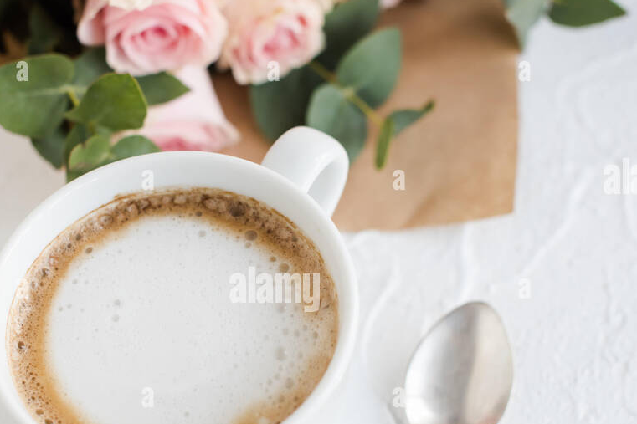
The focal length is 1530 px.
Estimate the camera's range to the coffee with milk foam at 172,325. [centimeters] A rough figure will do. The camera is 38 centimeters from the coffee with milk foam at 172,325.
